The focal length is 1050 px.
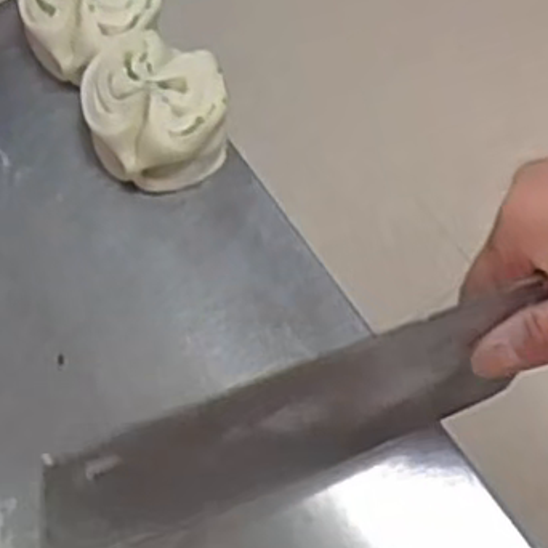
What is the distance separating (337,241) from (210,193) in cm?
78.9

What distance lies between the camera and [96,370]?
44.1 cm

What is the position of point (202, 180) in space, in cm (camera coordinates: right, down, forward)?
(-3.2, -4.3, 47.4)

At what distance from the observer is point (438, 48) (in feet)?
4.421

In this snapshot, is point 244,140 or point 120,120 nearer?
point 120,120

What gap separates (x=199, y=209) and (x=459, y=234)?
85.5 cm

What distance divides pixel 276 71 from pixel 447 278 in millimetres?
323

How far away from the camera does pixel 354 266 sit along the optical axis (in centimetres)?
125.1

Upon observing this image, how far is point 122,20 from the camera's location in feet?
1.532

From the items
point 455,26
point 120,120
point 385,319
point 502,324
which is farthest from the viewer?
point 455,26

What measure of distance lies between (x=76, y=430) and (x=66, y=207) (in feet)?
0.344

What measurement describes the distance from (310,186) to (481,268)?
904 millimetres

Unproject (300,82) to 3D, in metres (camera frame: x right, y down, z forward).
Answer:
(0.032, -0.234, 1.269)

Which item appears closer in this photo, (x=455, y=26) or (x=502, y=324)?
(x=502, y=324)

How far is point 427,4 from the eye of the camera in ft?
4.486

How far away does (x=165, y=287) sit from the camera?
0.456m

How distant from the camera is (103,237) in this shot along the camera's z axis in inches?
18.46

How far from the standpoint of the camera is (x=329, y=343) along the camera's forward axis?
446mm

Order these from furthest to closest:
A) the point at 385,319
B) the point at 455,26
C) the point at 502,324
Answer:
the point at 455,26, the point at 385,319, the point at 502,324

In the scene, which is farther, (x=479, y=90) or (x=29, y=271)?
(x=479, y=90)

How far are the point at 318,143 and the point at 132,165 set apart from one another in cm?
82.5

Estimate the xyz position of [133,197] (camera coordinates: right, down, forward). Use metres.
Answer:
(-0.064, -0.035, 0.475)

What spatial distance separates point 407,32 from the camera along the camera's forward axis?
1.295 m
